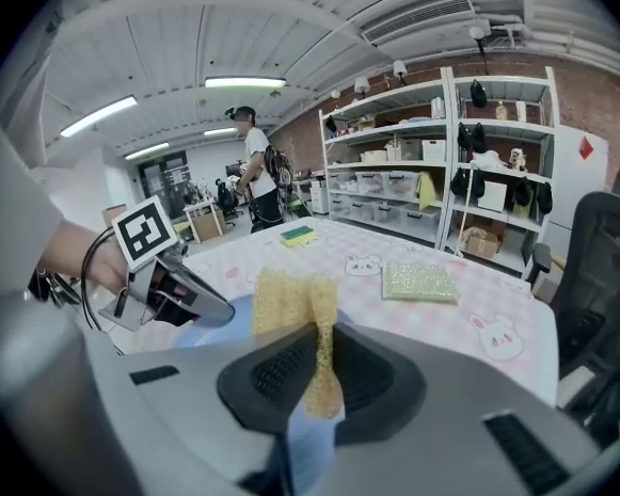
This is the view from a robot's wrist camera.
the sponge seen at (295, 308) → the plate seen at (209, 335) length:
18 centimeters
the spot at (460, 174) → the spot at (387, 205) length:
94 centimeters
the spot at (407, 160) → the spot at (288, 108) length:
388 centimeters
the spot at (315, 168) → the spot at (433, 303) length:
399 centimeters
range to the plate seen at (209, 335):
20 centimeters
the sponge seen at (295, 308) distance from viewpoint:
11 centimeters
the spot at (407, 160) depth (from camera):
149 centimeters
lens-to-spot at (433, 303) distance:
20 centimeters
